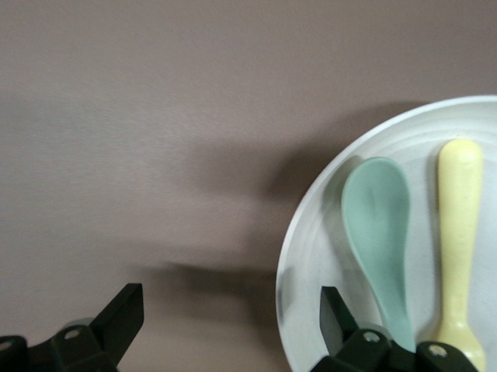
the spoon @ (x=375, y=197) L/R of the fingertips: right
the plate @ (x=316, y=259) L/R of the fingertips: right
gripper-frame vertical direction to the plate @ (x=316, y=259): up
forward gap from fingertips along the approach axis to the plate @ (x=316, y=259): 0.9 centimeters
